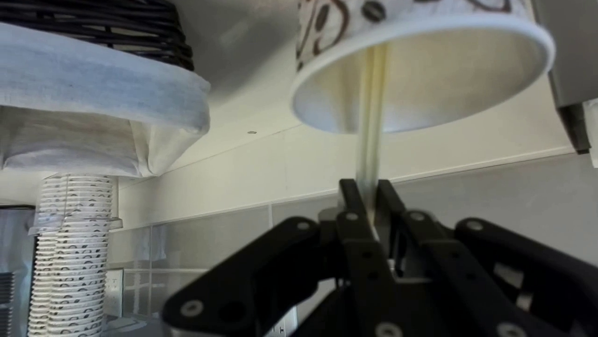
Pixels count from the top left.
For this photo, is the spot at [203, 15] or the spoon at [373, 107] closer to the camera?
spoon at [373, 107]
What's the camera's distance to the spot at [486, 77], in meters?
0.137
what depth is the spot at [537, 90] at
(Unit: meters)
0.306
